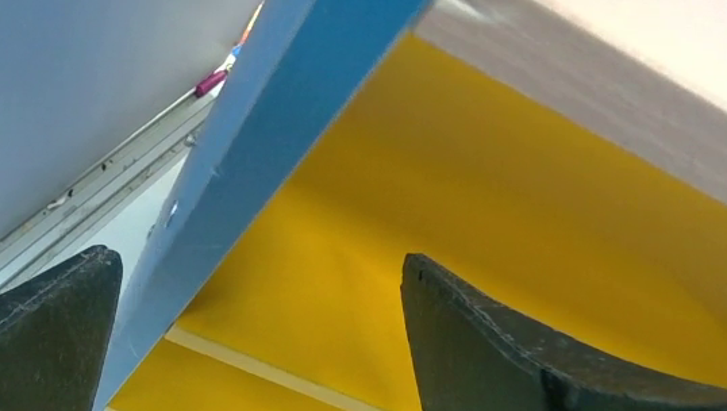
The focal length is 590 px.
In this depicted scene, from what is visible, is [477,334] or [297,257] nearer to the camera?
[477,334]

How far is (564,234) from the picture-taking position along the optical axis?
0.829ft

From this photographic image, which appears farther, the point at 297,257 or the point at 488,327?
the point at 297,257

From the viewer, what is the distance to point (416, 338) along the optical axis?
0.447ft

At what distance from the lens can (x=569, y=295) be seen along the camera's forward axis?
244 millimetres

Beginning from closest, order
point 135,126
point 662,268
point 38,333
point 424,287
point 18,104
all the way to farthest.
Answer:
point 38,333 → point 424,287 → point 662,268 → point 18,104 → point 135,126

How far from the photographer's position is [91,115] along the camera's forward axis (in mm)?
396

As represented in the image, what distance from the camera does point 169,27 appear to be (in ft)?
1.310

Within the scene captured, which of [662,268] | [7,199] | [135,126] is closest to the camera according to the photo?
[662,268]

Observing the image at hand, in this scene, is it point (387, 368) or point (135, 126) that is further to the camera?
point (135, 126)

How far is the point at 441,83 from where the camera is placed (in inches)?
9.71

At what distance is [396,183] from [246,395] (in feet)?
0.479

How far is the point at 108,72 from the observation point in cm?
36.7

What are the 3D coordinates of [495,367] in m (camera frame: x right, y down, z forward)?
(0.019, 0.024, 0.090)

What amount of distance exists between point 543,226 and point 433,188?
2.04 inches

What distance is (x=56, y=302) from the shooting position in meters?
0.102

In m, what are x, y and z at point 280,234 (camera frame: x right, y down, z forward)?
(-0.027, 0.009, 0.190)

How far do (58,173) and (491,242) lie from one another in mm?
341

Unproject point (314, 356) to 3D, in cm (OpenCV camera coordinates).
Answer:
(-1.5, 4.6, 17.7)

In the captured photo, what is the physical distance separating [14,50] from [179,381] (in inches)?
7.12

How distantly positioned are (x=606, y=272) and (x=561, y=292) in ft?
0.091

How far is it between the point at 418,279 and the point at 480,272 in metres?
0.097

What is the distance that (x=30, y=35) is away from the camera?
0.261 m
